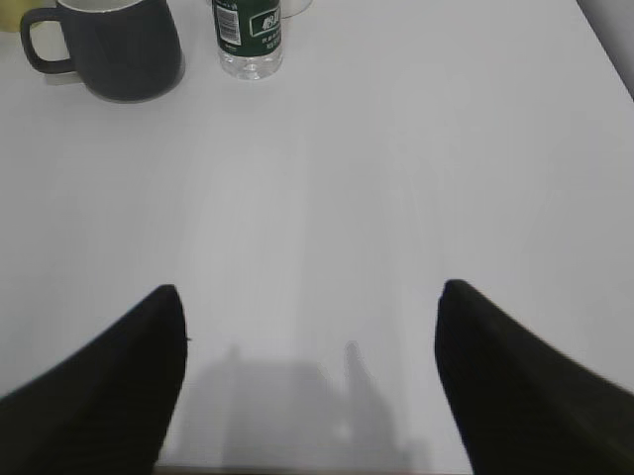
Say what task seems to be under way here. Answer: The gripper may be about to reach for something on the table, but it isn't holding anything visible and the exact task isn't clear.
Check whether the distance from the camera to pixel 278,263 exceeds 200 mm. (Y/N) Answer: Y
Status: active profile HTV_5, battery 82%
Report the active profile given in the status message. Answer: HTV_5
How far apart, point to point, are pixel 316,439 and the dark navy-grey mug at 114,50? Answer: About 301 mm, straight-line.
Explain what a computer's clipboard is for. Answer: It temporarily holds copied or cut data so that it can be pasted somewhere else.
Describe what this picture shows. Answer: A mostly bare white tabletop is seen from a gripper's camera, with a dark mug, a clear container with a green label and a few partly visible items at the far edge, and two blurry dark gripper fingers in the foreground.
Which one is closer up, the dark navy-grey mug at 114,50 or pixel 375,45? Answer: The dark navy-grey mug at 114,50 is nearer the lens.
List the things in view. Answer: A dark mug, a clear container with a green label, part of a yellowish object, part of a clear rounded object, a white table and two dark gripper fingers.
